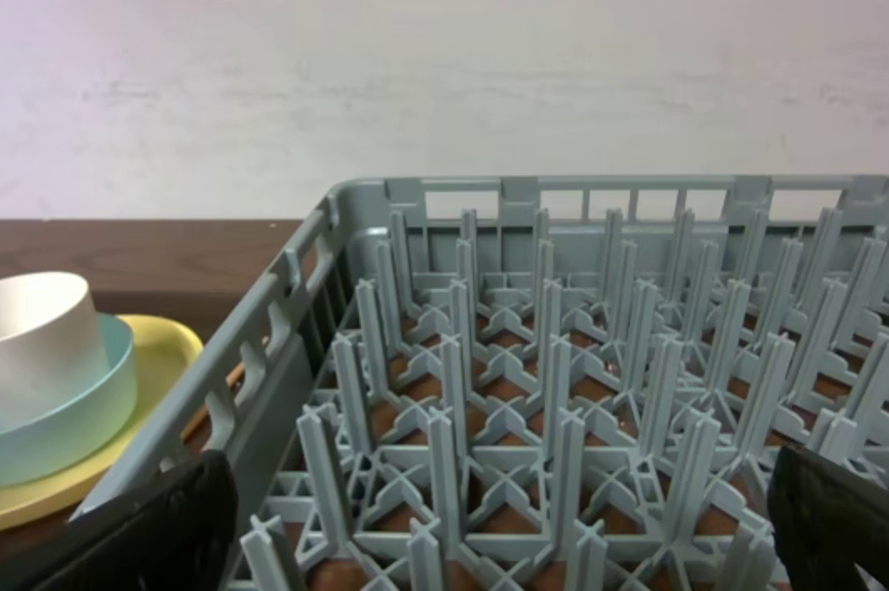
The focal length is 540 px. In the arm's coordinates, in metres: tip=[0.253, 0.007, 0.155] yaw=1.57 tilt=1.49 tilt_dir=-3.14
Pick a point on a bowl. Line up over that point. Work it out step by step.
Bowl: pixel (12, 456)
Going straight down, the gripper lands: below the picture
Error right in the picture ≈ -0.254 m
Error up in the picture ≈ 0.134 m
Picture right, in the arm's axes = (cos(yaw), sin(yaw)) = (cos(1.57), sin(1.57)) = (0.001, 1.000)
Picture up, in the arm's axes = (-sin(yaw), cos(yaw)) = (-1.000, 0.001)
Move = error right · picture right + error up · picture up = -0.254 · (0.001, 1.000) + 0.134 · (-1.000, 0.001) = (-0.134, -0.254) m
Target = tip + move = (0.253, 0.007) + (-0.134, -0.254) = (0.119, -0.247) m
Distance to move = √((-0.134)² + (-0.254)²) = 0.287 m
Lined up before moving (within 0.02 m)? 0.287 ≥ 0.02, so no
